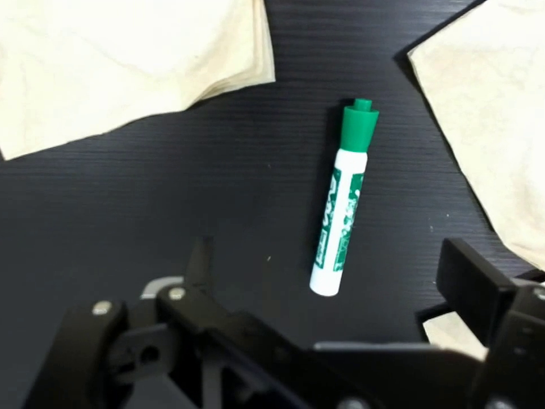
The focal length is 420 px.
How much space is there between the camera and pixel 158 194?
0.243 meters

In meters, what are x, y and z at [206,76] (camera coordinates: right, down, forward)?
(-0.034, -0.066, 0.212)

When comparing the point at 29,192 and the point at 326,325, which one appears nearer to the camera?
the point at 29,192

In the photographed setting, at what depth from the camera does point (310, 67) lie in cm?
22.2

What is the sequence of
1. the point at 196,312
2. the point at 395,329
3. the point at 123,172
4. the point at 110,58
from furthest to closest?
1. the point at 395,329
2. the point at 123,172
3. the point at 110,58
4. the point at 196,312

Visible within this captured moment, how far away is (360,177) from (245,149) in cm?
6.6

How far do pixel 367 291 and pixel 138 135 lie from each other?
176 mm

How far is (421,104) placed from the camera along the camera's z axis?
0.235 metres

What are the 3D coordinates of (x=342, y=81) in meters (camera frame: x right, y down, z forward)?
(0.037, -0.066, 0.226)

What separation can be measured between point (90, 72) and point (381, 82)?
15.4 cm

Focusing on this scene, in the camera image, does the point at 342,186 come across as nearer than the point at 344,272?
Yes

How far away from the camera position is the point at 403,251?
27.2 cm

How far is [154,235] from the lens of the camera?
25.4 centimetres

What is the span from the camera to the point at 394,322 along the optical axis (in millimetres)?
294

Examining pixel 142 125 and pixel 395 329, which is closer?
pixel 142 125

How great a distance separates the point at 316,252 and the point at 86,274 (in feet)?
0.486

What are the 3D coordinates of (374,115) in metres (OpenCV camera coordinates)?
(0.053, -0.046, 0.220)

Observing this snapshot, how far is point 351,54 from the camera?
8.72 inches

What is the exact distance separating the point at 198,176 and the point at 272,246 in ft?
0.210

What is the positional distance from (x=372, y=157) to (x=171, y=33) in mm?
129

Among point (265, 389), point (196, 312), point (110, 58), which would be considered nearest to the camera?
point (265, 389)

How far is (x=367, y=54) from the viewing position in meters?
0.222

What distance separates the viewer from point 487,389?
0.075m
